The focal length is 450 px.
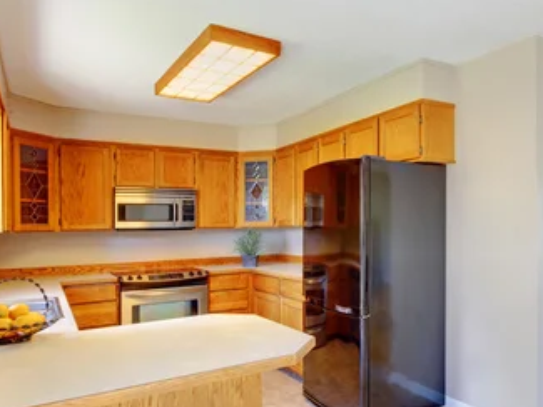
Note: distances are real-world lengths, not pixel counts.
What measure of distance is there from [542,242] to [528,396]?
96cm

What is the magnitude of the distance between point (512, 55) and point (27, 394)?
3.01m

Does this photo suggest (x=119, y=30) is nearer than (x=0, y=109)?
Yes

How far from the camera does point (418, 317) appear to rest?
3.06m

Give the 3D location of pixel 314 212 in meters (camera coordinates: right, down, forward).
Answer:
(0.35, 0.07, 3.47)

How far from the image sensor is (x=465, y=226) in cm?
305

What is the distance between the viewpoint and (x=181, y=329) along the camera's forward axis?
211 cm

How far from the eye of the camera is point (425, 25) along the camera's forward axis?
257cm

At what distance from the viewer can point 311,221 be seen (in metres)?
3.53

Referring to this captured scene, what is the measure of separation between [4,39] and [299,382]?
327 centimetres

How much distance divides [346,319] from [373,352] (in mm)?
285

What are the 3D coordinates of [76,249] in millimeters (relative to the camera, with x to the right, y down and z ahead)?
(-1928, 478, 4921)

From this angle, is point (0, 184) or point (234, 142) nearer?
point (0, 184)

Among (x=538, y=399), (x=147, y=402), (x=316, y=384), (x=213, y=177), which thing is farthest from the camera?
(x=213, y=177)

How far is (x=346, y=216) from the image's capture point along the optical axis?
120 inches

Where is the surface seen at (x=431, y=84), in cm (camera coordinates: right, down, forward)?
(113, -84, 309)

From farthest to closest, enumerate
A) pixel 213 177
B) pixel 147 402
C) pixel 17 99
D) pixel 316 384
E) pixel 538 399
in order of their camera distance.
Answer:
pixel 213 177
pixel 17 99
pixel 316 384
pixel 538 399
pixel 147 402

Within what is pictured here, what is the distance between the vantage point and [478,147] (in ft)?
9.74

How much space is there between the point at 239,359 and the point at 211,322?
0.62m

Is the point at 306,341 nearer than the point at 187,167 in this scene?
Yes

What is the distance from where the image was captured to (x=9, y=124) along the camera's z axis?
4.17m

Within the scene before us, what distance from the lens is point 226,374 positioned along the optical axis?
154 centimetres

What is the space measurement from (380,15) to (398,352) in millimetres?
2128
